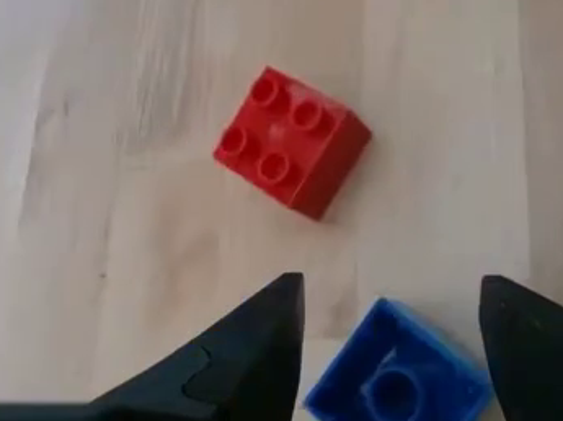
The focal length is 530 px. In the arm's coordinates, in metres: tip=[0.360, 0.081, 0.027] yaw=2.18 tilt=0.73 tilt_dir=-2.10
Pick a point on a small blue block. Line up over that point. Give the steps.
Small blue block: at (392, 394)
Going straight down, the gripper lands at: (418, 314)
Gap right in the image ≈ -0.008 m
Gap up in the image ≈ -0.018 m
Image right, in the arm's axes = (cos(yaw), sin(yaw)) = (cos(2.18), sin(2.18)) = (-0.572, 0.820)
Image up, in the arm's axes = (-sin(yaw), cos(yaw)) = (-0.820, -0.572)
Move = gap right · image right + gap up · image up = -0.008 · (-0.572, 0.820) + (-0.018) · (-0.820, -0.572) = (0.019, 0.004) m
Goal = tip + move = (0.360, 0.081) + (0.019, 0.004) = (0.379, 0.085) m
Length of the move = √(0.019² + 0.004²) = 0.019 m
Already lined up (within 0.02 m)? 0.019 < 0.02, so yes
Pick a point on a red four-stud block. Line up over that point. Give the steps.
Red four-stud block: at (291, 142)
Going straight down, the gripper lands at: (418, 314)
Gap right in the image ≈ -0.031 m
Gap up in the image ≈ 0.046 m
Image right, in the arm's axes = (cos(yaw), sin(yaw)) = (cos(2.18), sin(2.18)) = (-0.572, 0.820)
Image up, in the arm's axes = (-sin(yaw), cos(yaw)) = (-0.820, -0.572)
Move = gap right · image right + gap up · image up = -0.031 · (-0.572, 0.820) + 0.046 · (-0.820, -0.572) = (-0.020, -0.052) m
Goal = tip + move = (0.360, 0.081) + (-0.020, -0.052) = (0.340, 0.029) m
Length of the move = √((-0.020)² + (-0.052)²) = 0.056 m
Already lined up (within 0.02 m)? 0.056 ≥ 0.02, so no
